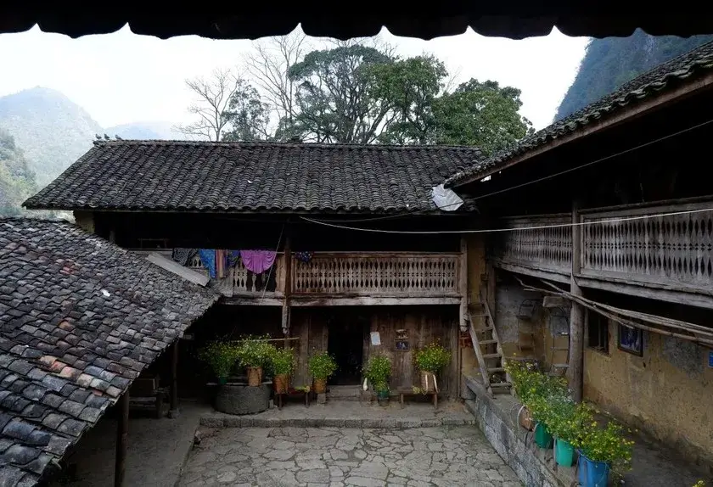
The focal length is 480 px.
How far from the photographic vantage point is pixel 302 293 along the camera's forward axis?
1218cm

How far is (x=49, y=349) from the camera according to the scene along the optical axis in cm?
552

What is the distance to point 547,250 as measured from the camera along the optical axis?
9234 millimetres

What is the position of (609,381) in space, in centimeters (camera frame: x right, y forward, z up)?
(557, 1052, -303)

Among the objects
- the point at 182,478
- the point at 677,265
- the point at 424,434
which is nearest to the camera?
the point at 677,265

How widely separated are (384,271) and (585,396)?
18.5 feet

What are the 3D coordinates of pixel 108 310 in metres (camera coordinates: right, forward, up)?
(-3.90, 7.51, -1.06)

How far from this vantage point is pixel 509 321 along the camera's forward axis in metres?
13.4

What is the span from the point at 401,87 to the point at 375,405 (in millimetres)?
16716

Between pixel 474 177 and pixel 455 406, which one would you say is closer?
pixel 474 177

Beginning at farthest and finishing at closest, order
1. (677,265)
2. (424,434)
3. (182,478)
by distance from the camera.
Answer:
1. (424,434)
2. (182,478)
3. (677,265)

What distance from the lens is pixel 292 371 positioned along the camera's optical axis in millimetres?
12945

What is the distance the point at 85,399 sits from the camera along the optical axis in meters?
4.79

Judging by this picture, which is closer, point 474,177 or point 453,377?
point 474,177

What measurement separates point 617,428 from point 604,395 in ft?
11.8

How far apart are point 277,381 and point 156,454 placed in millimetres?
3596

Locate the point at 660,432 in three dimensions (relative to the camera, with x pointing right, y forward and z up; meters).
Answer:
(5.66, 8.91, -3.52)

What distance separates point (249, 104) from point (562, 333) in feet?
75.8

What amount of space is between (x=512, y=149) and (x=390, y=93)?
16.7m

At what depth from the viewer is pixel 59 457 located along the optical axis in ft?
12.5

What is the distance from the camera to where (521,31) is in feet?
5.94

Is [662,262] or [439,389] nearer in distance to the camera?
[662,262]

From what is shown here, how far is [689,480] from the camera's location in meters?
7.50
